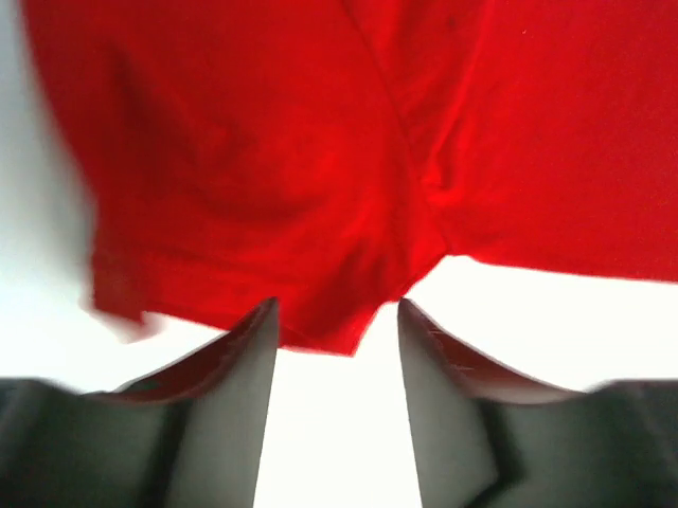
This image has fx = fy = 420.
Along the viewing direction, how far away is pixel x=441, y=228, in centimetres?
19.1 cm
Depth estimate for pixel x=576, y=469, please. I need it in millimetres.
41 mm
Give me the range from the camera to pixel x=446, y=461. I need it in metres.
0.078 m
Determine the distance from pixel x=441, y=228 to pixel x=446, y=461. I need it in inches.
5.0 in
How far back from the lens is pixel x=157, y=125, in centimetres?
14.4 cm
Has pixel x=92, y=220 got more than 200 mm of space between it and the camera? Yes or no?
No
